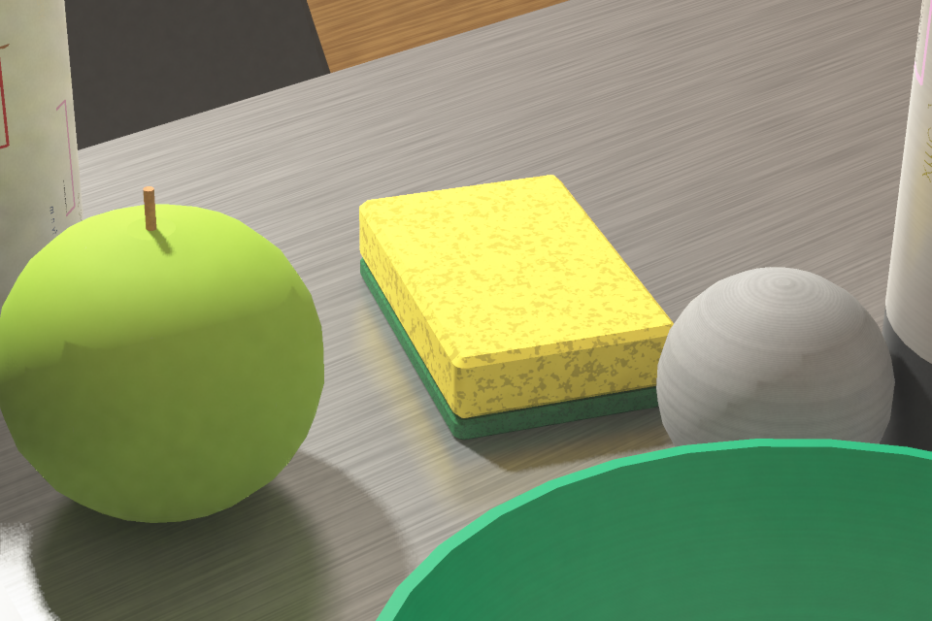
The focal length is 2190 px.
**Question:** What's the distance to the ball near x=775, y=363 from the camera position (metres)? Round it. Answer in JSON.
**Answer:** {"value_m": 0.50}

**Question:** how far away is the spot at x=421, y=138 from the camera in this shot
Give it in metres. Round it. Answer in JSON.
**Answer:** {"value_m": 0.71}

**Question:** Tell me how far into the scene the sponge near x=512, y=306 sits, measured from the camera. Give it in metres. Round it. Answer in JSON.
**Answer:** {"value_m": 0.57}

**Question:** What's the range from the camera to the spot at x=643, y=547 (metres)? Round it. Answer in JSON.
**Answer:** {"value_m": 0.46}

